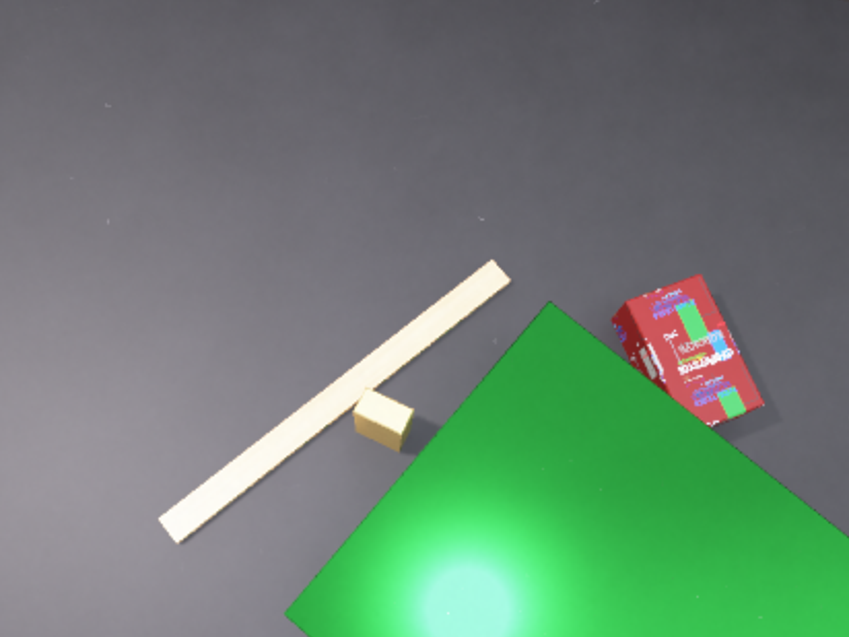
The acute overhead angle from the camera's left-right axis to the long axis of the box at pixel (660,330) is 69°.
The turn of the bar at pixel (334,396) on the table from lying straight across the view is 40°.
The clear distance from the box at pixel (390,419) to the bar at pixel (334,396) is 7 millimeters.
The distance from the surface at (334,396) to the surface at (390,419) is 64 millimeters.
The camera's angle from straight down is 18°.
